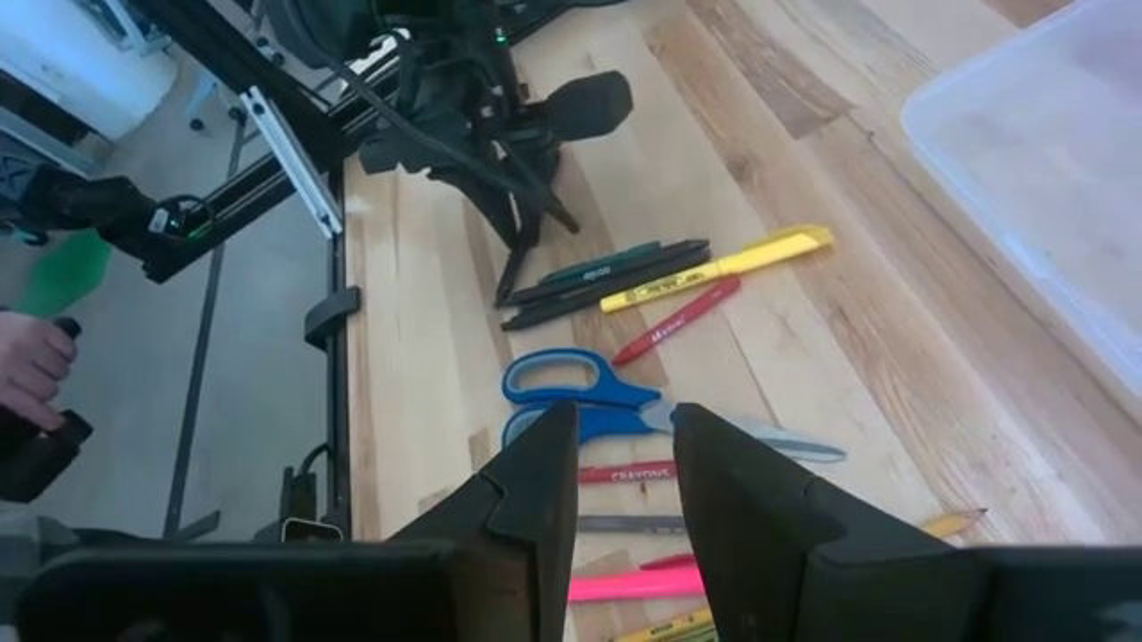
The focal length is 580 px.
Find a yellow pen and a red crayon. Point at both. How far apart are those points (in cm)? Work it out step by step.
Yellow pen: pixel (798, 239), depth ≈ 32.1 cm
Red crayon: pixel (696, 309), depth ≈ 33.7 cm
Offset in the image plane ≈ 6.5 cm
Depth offset = 33.7 - 32.1 = 1.6 cm
Straight-line distance = sqrt(offset in the image plane^2 + depth offset^2) = sqrt(6.5^2 + 1.6^2) = 6.7 cm
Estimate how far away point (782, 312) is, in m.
0.315
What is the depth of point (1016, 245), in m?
0.274
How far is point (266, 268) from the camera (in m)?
2.221
